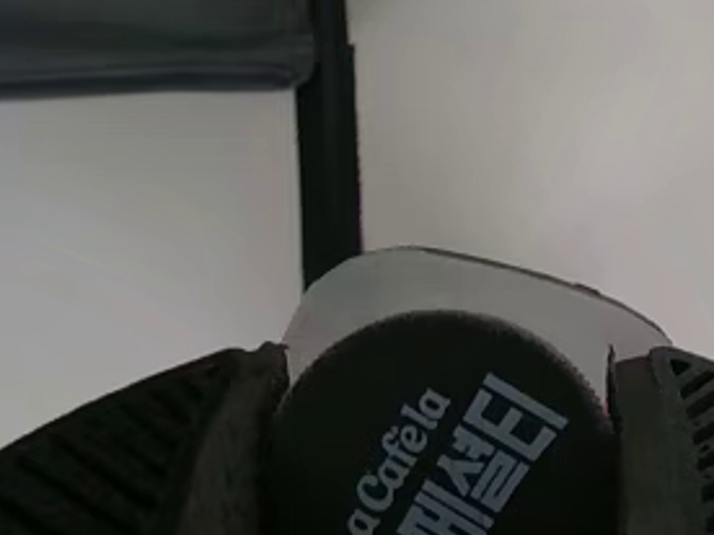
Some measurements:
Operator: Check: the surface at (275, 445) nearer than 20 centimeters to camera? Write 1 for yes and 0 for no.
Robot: 1
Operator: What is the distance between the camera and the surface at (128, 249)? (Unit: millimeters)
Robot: around 322 millimeters
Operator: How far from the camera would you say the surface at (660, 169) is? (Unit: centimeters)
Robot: around 31.7 centimeters
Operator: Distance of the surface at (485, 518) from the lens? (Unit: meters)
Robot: around 0.102 meters
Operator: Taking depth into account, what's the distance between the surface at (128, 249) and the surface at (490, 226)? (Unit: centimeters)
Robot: around 11.0 centimeters
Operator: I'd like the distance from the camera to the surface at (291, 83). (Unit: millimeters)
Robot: around 327 millimeters
